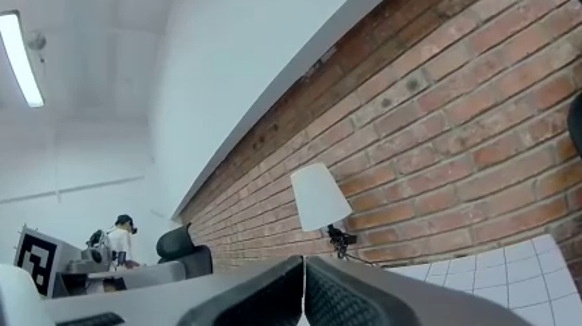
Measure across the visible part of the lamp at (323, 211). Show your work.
Physical span: about 14.7 cm
Edge pixels: (299, 217), (349, 205)
Apparent span = sqrt((349 - 299)^2 + (217 - 205)^2) = 51 px
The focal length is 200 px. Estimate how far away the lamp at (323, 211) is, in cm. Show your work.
Depth = focal length * physical span / apparent span = 200 * 14.7 / 51 = 57.6 cm
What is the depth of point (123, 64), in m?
1.988
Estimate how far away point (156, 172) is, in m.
2.954
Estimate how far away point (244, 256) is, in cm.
129.0
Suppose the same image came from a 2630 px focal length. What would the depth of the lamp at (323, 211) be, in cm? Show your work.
Depth = focal length * physical span / apparent span = 2630 * 14.7 / 51 = 758.1 cm
